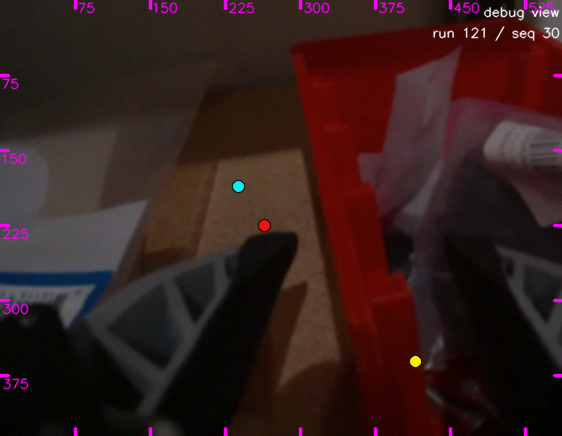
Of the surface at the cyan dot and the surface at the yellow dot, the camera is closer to the surface at the yellow dot.
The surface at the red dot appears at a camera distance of 21.5 centimetres.
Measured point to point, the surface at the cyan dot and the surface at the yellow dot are 16.5 centimetres apart.
